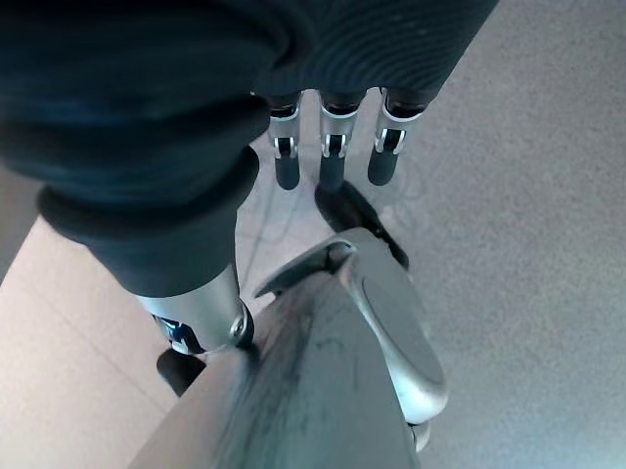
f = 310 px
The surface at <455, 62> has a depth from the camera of 9 cm.
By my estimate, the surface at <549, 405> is 48 cm from the camera.
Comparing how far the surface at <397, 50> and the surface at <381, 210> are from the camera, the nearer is the surface at <397, 50>.
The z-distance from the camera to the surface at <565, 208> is 46 cm.
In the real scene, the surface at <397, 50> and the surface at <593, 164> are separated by 56 cm, point to point.
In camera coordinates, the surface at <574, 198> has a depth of 46 cm.
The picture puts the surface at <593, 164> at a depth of 45 cm.
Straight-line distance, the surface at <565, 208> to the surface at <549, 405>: 30 cm.
